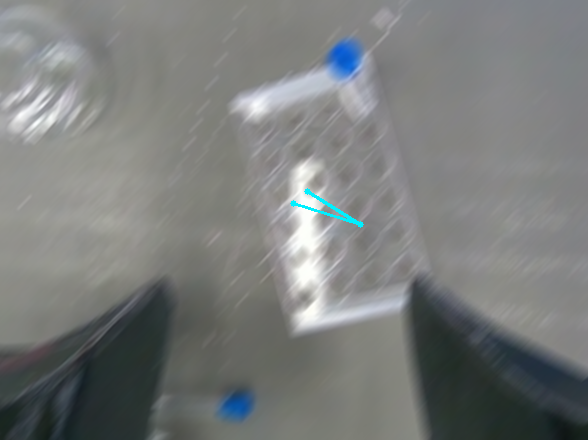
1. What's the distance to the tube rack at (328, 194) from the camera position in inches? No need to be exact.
13 in.
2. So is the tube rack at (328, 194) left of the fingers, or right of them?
Right.
